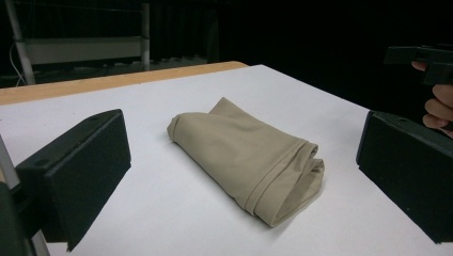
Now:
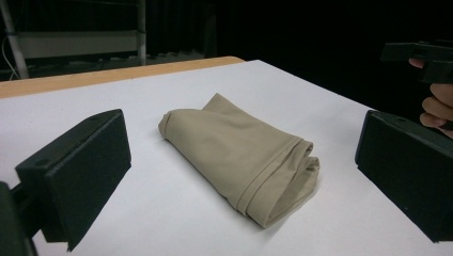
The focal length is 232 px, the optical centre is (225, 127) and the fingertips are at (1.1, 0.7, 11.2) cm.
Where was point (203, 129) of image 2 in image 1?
[211, 132]
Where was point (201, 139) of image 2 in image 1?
[209, 141]
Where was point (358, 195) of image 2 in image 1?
[361, 196]
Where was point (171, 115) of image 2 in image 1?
[179, 119]
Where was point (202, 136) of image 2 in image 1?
[210, 138]
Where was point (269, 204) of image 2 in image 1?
[276, 204]
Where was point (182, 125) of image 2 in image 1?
[190, 128]
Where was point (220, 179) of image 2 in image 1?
[228, 180]
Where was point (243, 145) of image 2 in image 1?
[250, 147]
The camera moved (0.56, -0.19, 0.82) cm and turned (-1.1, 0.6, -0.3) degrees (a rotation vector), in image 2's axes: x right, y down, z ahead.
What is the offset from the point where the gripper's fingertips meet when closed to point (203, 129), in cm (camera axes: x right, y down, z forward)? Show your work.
In image 1: (211, 132)
Lens distortion: small
Corrected for the turn = (211, 132) rotated by (1.1, -0.6, 0.3) degrees = (209, 127)
Shift in x = 209 - 203 = 6 px, too small to triangulate
Estimated depth ≈ 27.6 cm
Right of the camera = (x - centre x) * depth / focal length = (203 - 225) * 27.6 / 232 = -2.6 cm
Down from the camera = (y - centre y) * depth / focal length = (129 - 127) * 27.6 / 232 = 0.2 cm
Offset = (right, down, depth) - fingertips = (-2.6, 0.2, 27.6) - (1.1, 0.7, 11.2) = (-3.7, -0.5, 16.4) cm
Between the fingers? no
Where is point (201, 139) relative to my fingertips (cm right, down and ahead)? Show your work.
In image 1: (209, 141)
Lens distortion: small
Corrected for the turn = (209, 141) rotated by (1.1, -0.6, 0.3) degrees = (207, 136)
Shift in x = 207 - 201 = 6 px, too small to triangulate
Estimated depth ≈ 26.7 cm
Right of the camera = (x - centre x) * depth / focal length = (201 - 225) * 26.7 / 232 = -2.8 cm
Down from the camera = (y - centre y) * depth / focal length = (139 - 127) * 26.7 / 232 = 1.4 cm
Offset = (right, down, depth) - fingertips = (-2.8, 1.4, 26.7) - (1.1, 0.7, 11.2) = (-3.9, 0.7, 15.5) cm
Between the fingers? no
